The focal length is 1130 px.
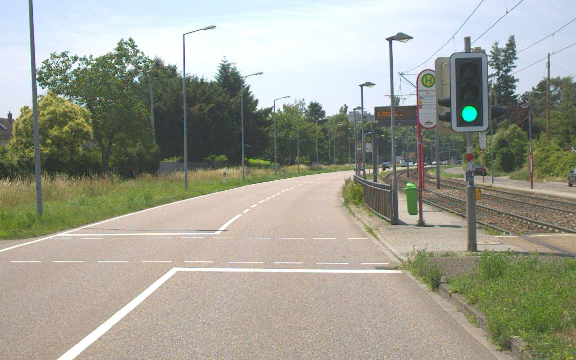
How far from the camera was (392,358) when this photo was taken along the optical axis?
8957 millimetres

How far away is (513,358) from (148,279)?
6.97m

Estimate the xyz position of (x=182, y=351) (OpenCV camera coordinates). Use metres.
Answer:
(-0.85, 1.38, 9.17)

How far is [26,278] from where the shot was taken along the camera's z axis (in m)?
15.3

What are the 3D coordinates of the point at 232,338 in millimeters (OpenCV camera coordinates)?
(-491, 1384, 9938)

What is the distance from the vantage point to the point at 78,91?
7866 centimetres

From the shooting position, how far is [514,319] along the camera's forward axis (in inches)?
384

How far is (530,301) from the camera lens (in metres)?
9.99

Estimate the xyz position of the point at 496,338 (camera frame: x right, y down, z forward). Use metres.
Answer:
(1.86, 1.40, 10.08)

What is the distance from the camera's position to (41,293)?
13383 millimetres

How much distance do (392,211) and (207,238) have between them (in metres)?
7.84

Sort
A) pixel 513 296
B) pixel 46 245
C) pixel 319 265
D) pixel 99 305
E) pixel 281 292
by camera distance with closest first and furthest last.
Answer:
pixel 513 296
pixel 99 305
pixel 281 292
pixel 319 265
pixel 46 245

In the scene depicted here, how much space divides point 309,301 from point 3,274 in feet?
16.9

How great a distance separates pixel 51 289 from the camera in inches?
544

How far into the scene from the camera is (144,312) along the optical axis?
38.5 feet

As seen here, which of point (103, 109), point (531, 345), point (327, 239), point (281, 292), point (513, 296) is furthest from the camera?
point (103, 109)

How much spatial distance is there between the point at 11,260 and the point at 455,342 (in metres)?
10.2

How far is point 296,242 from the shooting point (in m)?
22.1

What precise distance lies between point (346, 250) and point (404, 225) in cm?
613

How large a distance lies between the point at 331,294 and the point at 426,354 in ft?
14.3

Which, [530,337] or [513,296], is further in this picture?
[513,296]

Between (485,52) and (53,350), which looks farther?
(485,52)

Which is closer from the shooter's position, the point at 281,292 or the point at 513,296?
the point at 513,296
